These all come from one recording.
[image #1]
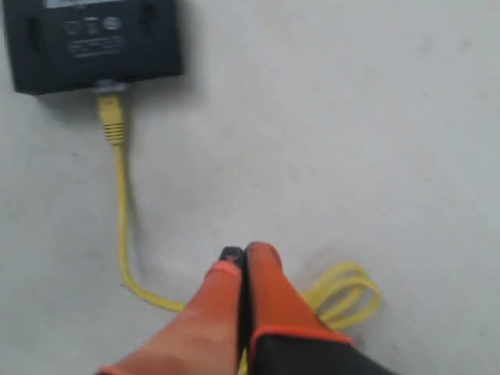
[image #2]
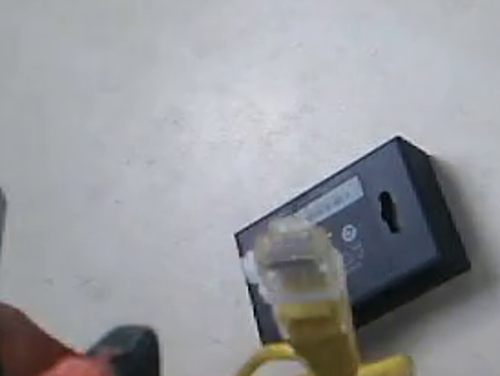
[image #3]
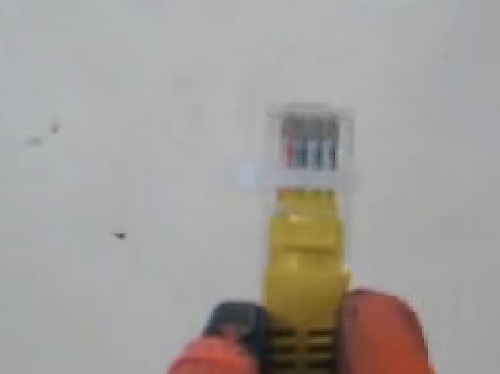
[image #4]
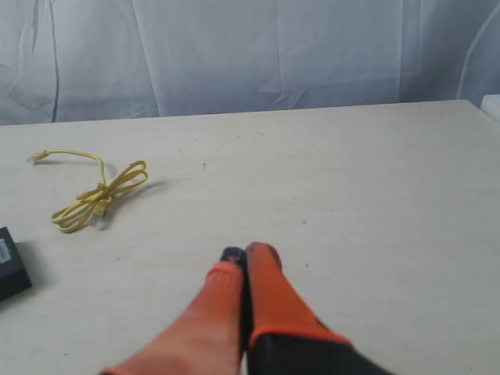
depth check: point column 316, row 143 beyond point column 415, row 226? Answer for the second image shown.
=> yes
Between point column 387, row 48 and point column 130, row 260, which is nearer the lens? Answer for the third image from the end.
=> Point column 387, row 48.
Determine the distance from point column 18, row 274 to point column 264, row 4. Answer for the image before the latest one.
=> My estimate is 111 mm.
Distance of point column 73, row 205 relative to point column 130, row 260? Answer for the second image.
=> Straight line: 55 mm.
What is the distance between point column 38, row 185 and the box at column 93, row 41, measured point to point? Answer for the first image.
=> Close to 88 mm.
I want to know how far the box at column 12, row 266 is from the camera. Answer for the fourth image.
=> I'd estimate 358 mm.
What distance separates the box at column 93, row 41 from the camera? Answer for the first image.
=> Maybe 190 mm.
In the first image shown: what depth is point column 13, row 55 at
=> 186 mm, roughly.
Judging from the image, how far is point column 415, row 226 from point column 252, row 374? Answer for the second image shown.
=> Somewhere around 100 mm.
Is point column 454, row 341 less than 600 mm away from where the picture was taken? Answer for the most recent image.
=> yes
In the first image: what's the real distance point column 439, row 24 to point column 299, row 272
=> Looks like 177 mm.
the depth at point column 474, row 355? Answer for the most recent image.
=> It's roughly 282 mm from the lens.
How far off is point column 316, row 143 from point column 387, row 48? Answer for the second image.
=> roughly 51 mm
